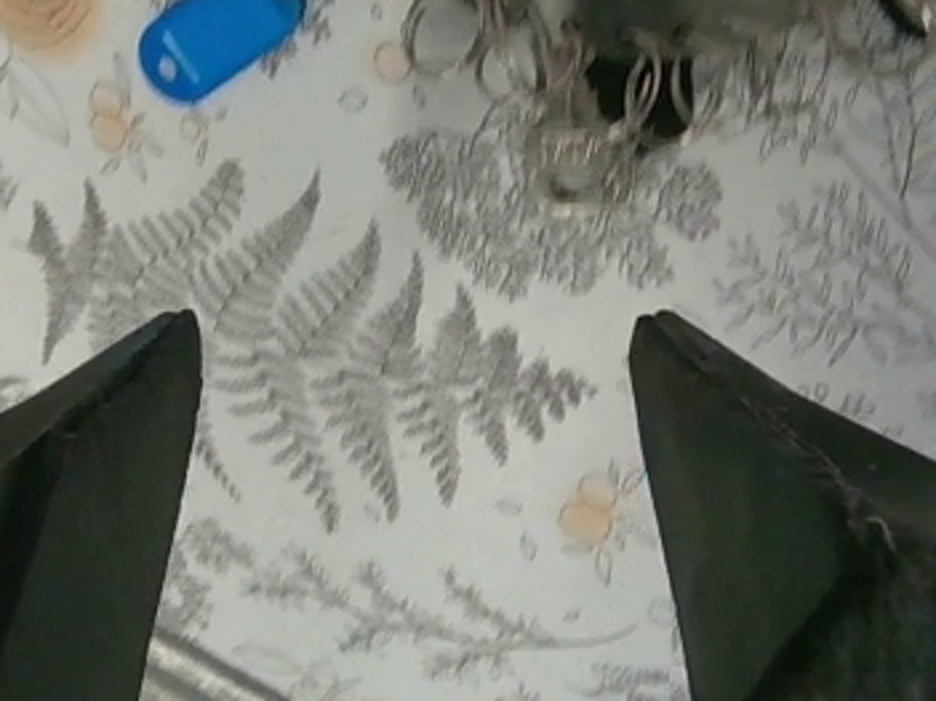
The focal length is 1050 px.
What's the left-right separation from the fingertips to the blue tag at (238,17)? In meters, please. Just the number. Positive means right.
-0.042

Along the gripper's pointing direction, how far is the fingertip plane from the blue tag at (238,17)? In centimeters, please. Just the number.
10.5

